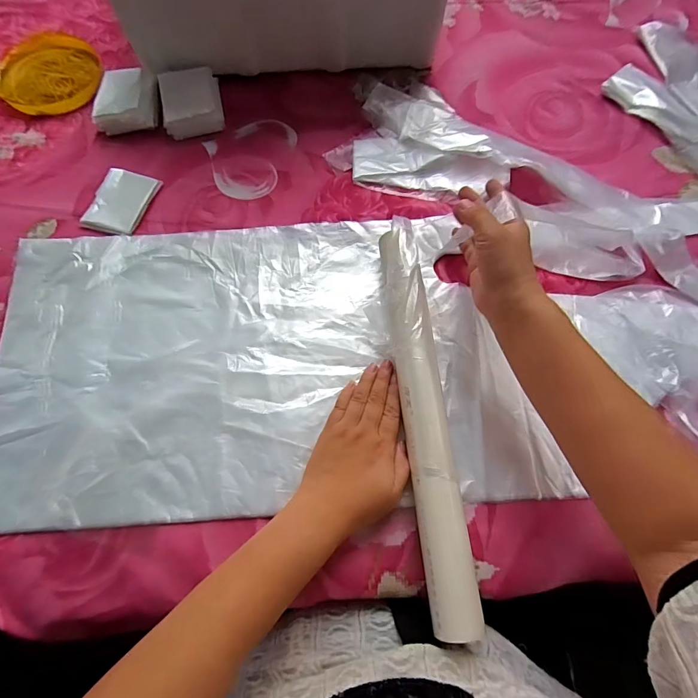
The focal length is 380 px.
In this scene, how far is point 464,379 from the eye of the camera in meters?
0.38

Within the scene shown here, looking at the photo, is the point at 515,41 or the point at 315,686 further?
the point at 515,41

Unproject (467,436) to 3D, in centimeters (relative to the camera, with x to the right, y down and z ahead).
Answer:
(11.3, 8.3, 36.3)

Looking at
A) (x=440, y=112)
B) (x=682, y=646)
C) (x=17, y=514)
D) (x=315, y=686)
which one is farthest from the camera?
(x=440, y=112)

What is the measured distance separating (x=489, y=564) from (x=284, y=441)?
21.1 cm

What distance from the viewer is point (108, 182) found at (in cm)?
45.4

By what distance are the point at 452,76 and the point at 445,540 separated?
1.883 ft

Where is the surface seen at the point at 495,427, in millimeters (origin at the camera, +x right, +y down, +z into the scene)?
(140, 75, 363)

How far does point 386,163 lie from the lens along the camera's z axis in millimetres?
466

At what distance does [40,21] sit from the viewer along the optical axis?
1.786ft

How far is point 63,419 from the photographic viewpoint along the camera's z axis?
14.33 inches

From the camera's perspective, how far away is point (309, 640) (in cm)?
31.3

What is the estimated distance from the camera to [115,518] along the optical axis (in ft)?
1.11

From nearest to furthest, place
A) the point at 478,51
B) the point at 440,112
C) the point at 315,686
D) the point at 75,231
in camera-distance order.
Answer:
1. the point at 315,686
2. the point at 75,231
3. the point at 440,112
4. the point at 478,51

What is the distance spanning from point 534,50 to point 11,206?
2.331 feet

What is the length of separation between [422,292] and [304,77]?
0.37 m

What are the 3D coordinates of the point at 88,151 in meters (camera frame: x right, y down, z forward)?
(-0.325, -0.246, 0.474)

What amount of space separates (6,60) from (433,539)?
76.5 centimetres

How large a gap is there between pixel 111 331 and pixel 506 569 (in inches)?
17.27

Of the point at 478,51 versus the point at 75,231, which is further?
the point at 478,51

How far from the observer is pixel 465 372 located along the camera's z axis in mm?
382

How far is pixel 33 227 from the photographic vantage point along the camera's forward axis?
17.20 inches

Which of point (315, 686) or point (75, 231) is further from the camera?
point (75, 231)
